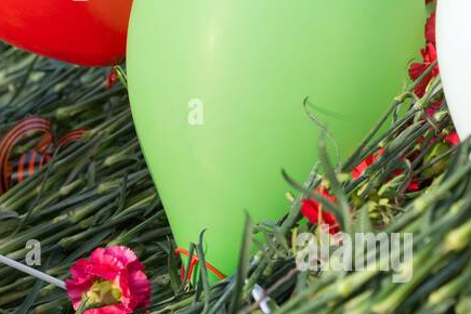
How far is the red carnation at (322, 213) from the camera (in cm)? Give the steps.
Opposite edges: (324, 187), (324, 231)
Physical size ≈ 6.2 cm
Apparent size = 231 − 187 = 44 px
Focal length ≈ 1550 px
Depth = focal length × physical size ÷ apparent size = 1550 × 6.2 ÷ 44 = 218.4 cm
